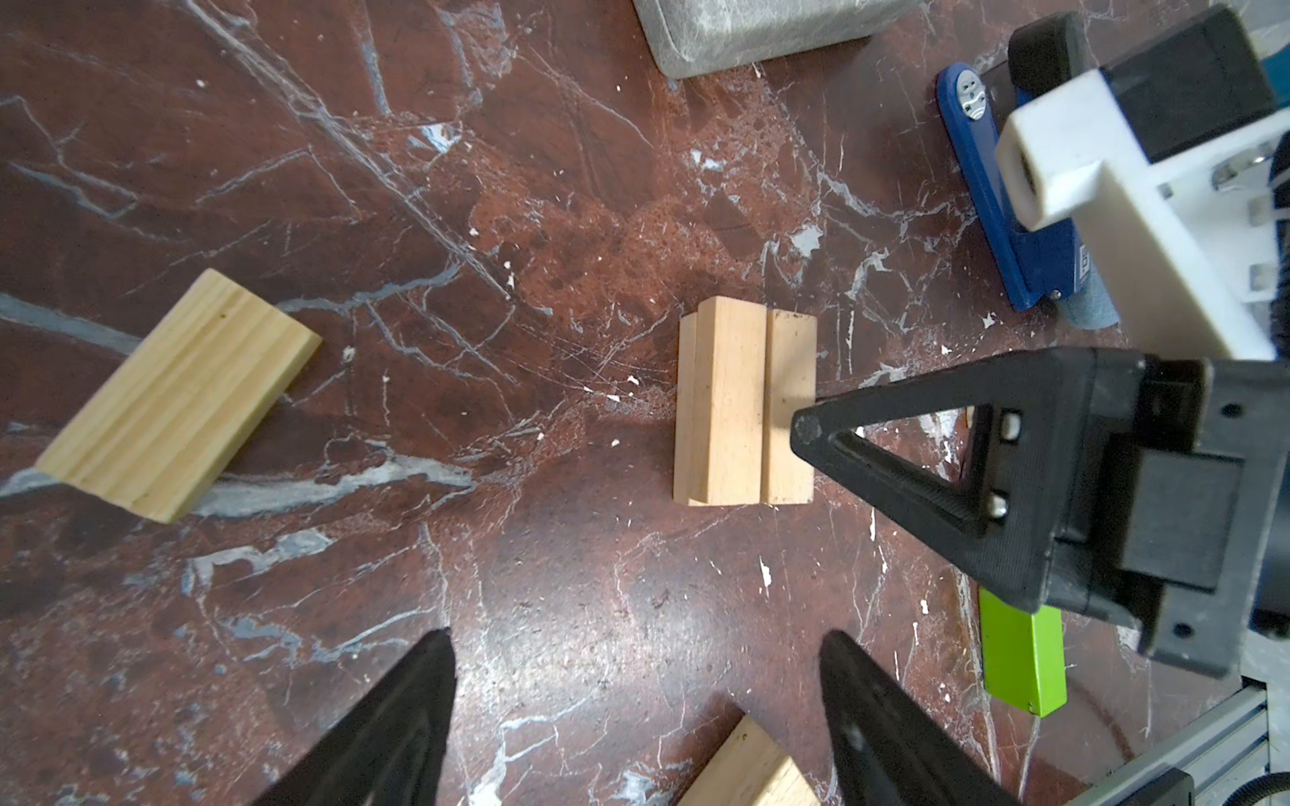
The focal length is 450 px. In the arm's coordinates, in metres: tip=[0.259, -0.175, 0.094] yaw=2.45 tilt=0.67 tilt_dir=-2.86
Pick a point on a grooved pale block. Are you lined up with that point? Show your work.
Grooved pale block: at (723, 429)
Where the gripper would land if lowered straight down: (543, 561)
Error right in the picture: about 0.061 m
Error up in the picture: about 0.047 m
Picture right, in the arm's axes = (cos(yaw), sin(yaw)) = (cos(2.45), sin(2.45)) = (-0.770, 0.638)
Picture up, in the arm's axes = (-sin(yaw), cos(yaw)) = (-0.638, -0.770)
Move = error right * picture right + error up * picture up = 0.061 * (-0.770, 0.638) + 0.047 * (-0.638, -0.770) = (-0.077, 0.003) m
Goal = tip + move = (0.259, -0.175) + (-0.077, 0.003) = (0.182, -0.172) m
Length of the move = sqrt((-0.077)^2 + 0.003^2) = 0.077 m
Lined up (within 0.02 m)? 0.077 >= 0.02, so no
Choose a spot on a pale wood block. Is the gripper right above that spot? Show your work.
Pale wood block: at (145, 446)
Where the gripper would land if lowered straight down: (543, 561)
Error right in the picture: about -0.109 m
Error up in the picture: about 0.042 m
Picture right, in the arm's axes = (cos(yaw), sin(yaw)) = (cos(2.45), sin(2.45)) = (-0.770, 0.638)
Picture up, in the arm's axes = (-sin(yaw), cos(yaw)) = (-0.638, -0.770)
Move = error right * picture right + error up * picture up = -0.109 * (-0.770, 0.638) + 0.042 * (-0.638, -0.770) = (0.057, -0.102) m
Goal = tip + move = (0.259, -0.175) + (0.057, -0.102) = (0.316, -0.277) m
Length of the move = sqrt(0.057^2 + (-0.102)^2) = 0.117 m
Lined up (within 0.02 m)? 0.117 >= 0.02, so no
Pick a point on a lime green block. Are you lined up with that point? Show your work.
Lime green block: at (1023, 653)
Where the gripper would land if lowered straight down: (543, 561)
Error right in the picture: about 0.273 m
Error up in the picture: about -0.073 m
Picture right, in the arm's axes = (cos(yaw), sin(yaw)) = (cos(2.45), sin(2.45)) = (-0.770, 0.638)
Picture up, in the arm's axes = (-sin(yaw), cos(yaw)) = (-0.638, -0.770)
Move = error right * picture right + error up * picture up = 0.273 * (-0.770, 0.638) + (-0.073) * (-0.638, -0.770) = (-0.164, 0.230) m
Goal = tip + move = (0.259, -0.175) + (-0.164, 0.230) = (0.095, 0.055) m
Length of the move = sqrt((-0.164)^2 + 0.230^2) = 0.282 m
Lined up (within 0.02 m)? 0.282 >= 0.02, so no
